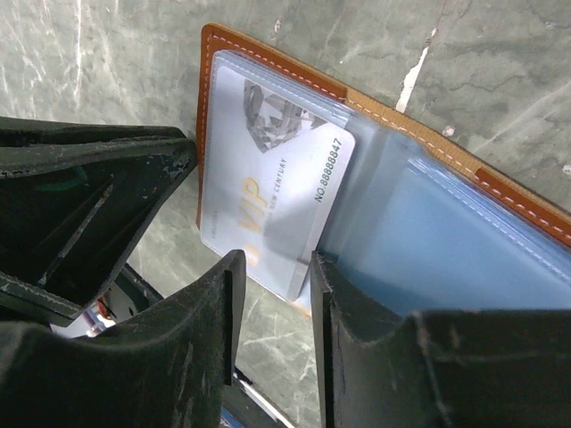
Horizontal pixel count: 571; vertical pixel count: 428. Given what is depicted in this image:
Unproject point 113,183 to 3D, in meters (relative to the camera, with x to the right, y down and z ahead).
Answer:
(-0.065, -0.012, 0.147)

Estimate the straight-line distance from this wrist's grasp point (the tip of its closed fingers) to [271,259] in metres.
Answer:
0.01

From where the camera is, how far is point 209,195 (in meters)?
0.17

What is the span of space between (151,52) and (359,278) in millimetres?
132

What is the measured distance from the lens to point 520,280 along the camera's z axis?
0.305 ft

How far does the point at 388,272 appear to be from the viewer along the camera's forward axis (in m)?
0.12

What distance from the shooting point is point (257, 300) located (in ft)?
0.66

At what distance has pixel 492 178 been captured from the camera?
0.10 metres

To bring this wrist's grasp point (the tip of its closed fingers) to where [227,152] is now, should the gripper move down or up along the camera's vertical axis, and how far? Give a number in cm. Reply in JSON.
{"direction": "up", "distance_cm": 4.1}

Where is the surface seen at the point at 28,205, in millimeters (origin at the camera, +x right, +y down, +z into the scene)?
(-85, -3, 129)

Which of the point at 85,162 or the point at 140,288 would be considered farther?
the point at 140,288

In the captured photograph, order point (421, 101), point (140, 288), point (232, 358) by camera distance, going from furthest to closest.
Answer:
point (140, 288)
point (232, 358)
point (421, 101)

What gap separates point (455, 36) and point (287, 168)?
0.06m

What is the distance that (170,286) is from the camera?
268mm

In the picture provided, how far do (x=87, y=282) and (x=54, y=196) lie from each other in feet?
0.12

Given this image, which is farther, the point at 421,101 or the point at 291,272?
the point at 291,272

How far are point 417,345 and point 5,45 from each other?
1.133 feet

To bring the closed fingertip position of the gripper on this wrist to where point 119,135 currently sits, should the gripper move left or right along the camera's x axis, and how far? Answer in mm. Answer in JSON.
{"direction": "left", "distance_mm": 63}

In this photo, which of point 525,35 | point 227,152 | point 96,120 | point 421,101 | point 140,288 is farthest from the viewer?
point 140,288

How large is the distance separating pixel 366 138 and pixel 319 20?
37 millimetres

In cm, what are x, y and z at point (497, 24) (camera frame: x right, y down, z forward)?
(4.8, -4.3, 8.5)

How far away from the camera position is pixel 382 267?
0.12 meters

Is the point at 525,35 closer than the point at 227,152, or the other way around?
the point at 525,35

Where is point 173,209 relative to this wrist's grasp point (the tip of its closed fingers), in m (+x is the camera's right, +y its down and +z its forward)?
(-0.060, -0.021, 0.069)

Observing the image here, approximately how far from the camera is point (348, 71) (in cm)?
11.4

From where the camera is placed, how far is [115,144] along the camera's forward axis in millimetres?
145

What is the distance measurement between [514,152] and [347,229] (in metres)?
0.05
